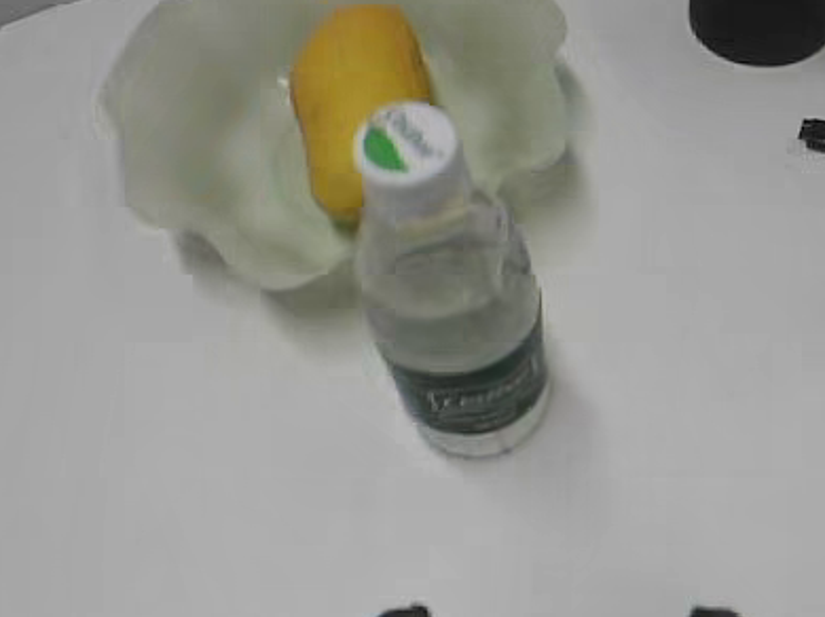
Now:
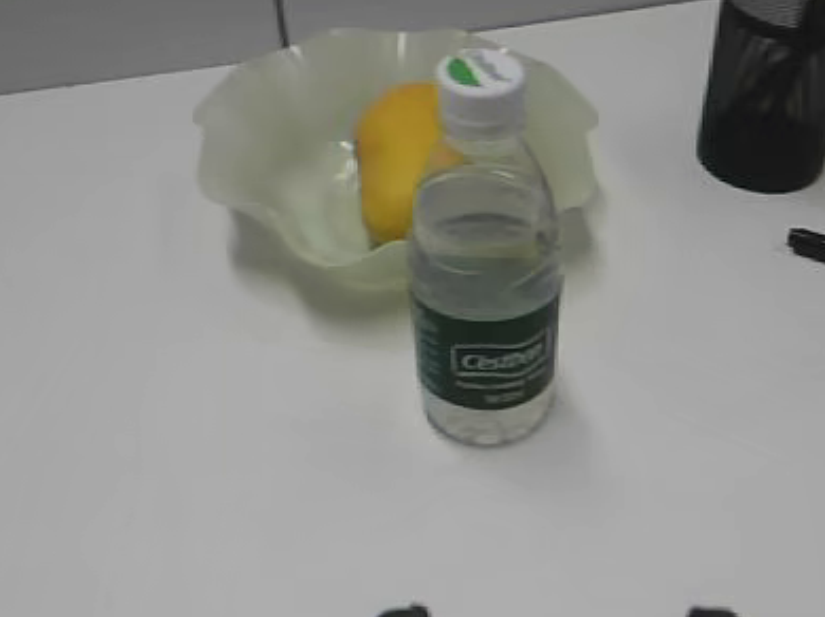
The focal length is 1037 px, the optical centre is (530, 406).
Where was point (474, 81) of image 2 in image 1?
[400, 163]
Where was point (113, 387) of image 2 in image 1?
[87, 438]
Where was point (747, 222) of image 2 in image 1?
[753, 112]
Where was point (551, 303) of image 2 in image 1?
[530, 332]
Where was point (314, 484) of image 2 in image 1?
[312, 530]
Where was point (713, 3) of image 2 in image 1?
out of view
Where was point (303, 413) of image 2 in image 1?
[289, 441]
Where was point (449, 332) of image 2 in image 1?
[424, 381]
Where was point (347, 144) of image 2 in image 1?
[285, 82]
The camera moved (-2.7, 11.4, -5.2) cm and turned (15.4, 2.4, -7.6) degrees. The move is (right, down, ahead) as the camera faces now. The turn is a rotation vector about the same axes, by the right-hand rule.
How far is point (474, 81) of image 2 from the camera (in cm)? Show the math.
Match in image 1: (400, 163)
Lens distortion: small
Corrected for the turn = (400, 163) rotated by (-15.4, -2.4, 7.6) degrees = (374, 427)
Parallax in y = 427 - 81 = 346 px
Pixels from centre = 427 - 406 = 21 px
Depth = (focal length · move down - pixels from centre · move ahead) / parallax = (1037 · 11.4 - 21 · (-5.2)) / 346 = (11821.8 - (-109.2)) / 346 = 11931 / 346 = 34.5 cm
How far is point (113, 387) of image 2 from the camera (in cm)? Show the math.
Match in image 1: (87, 438)
Lens distortion: small
Corrected for the turn = (87, 438) rotated by (-15.4, -2.4, 7.6) degrees = (-3, 662)
Parallax in y = 662 - 387 = 275 px
Pixels from centre = 662 - 406 = 256 px
Depth = (focal length · move down - pixels from centre · move ahead) / parallax = (1037 · 11.4 - 256 · (-5.2)) / 275 = (11821.8 - (-1331.2)) / 275 = 13153 / 275 = 47.8 cm
